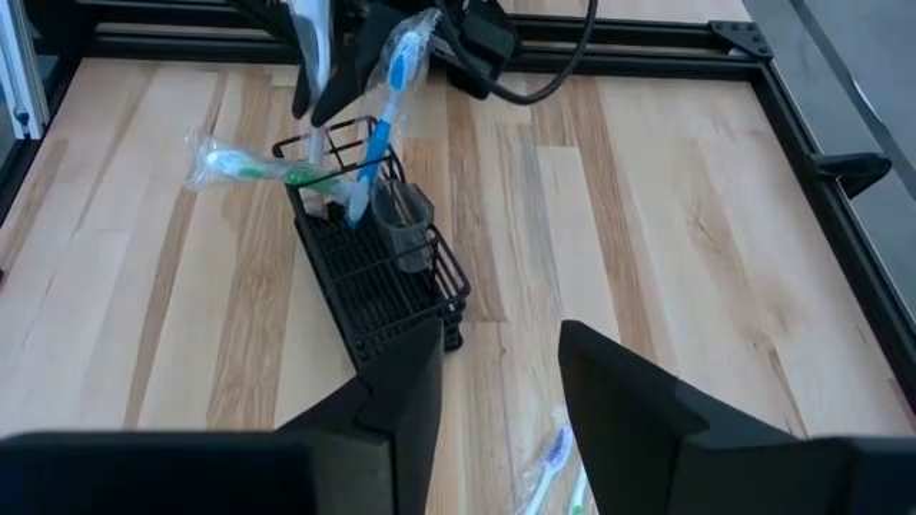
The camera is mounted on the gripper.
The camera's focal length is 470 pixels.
fingertip move to the toothbrush at (558, 452): 60 mm to the right, 187 mm down, 161 mm forward
